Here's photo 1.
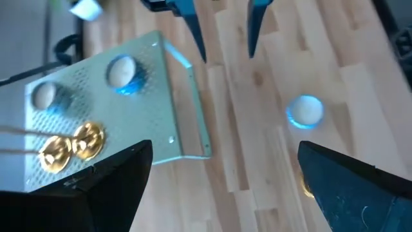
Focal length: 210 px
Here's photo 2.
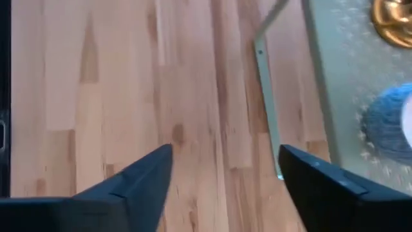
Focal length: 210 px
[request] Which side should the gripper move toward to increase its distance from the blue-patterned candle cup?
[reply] left
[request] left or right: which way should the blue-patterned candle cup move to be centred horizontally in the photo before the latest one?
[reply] right
